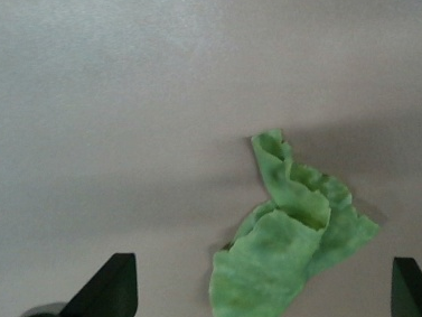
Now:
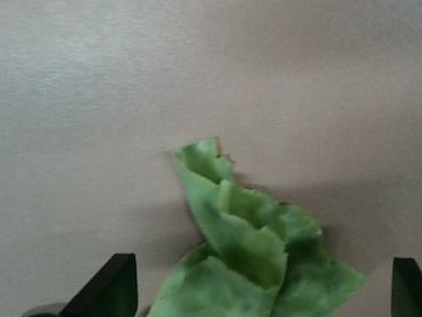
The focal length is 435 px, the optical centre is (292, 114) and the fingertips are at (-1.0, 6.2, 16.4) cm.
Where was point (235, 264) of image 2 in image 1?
[293, 214]
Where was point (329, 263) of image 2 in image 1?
[356, 216]
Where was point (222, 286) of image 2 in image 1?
[284, 228]
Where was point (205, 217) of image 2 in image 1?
[273, 182]
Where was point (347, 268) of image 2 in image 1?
[368, 220]
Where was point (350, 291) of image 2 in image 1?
[369, 236]
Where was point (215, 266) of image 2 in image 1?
[279, 215]
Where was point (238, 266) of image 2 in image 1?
[296, 215]
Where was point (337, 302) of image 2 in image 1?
[360, 243]
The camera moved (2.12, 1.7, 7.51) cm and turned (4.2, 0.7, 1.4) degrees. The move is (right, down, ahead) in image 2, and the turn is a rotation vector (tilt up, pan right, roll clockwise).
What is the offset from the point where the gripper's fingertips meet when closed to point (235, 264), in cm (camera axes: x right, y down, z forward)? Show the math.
In image 1: (293, 214)
Lens distortion: small
Corrected for the turn = (293, 214) rotated by (-4.2, -0.7, -1.4) degrees = (291, 248)
Disparity in x = 291 - 235 = 56 px
Pixels from centre = 291 - 292 = -1 px
Depth = (focal length × move right - pixels from centre × move ahead) / disparity = (435 × 2.12 - (-1) × 7.51) / 56 = (922.2 - (-7.51)) / 56 = 929.71 / 56 = 16.6 cm
Right of the camera = (x - centre x) × depth / focal length = (235 - 292) × 16.6 / 435 = -2.2 cm
Down from the camera = (y - centre y) × depth / focal length = (264 - 114) × 16.6 / 435 = 5.7 cm
Offset = (right, down, depth) - fingertips = (-2.2, 5.7, 16.6) - (-1.0, 6.2, 16.4) = (-1.2, -0.5, 0.2) cm
Would closing now pinch that exact spot? yes
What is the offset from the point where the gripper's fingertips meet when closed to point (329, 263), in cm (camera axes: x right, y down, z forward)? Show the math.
In image 1: (356, 216)
Lens distortion: small
Corrected for the turn = (356, 216) rotated by (-4.2, -0.7, -1.4) degrees = (355, 248)
Disparity in x = 355 - 329 = 26 px
Pixels from centre = 355 - 292 = 63 px
Depth = (focal length × move right - pixels from centre × move ahead) / disparity = (435 × 2.12 - 63 × 7.51) / 26 = (922.2 - 473.13) / 26 = 449.07 / 26 = 17.3 cm
Right of the camera = (x - centre x) × depth / focal length = (329 - 292) × 17.3 / 435 = 1.5 cm
Down from the camera = (y - centre y) × depth / focal length = (263 - 114) × 17.3 / 435 = 5.9 cm
Offset = (right, down, depth) - fingertips = (1.5, 5.9, 17.3) - (-1.0, 6.2, 16.4) = (2.5, -0.3, 0.9) cm
Would closing now pinch that exact spot? maybe
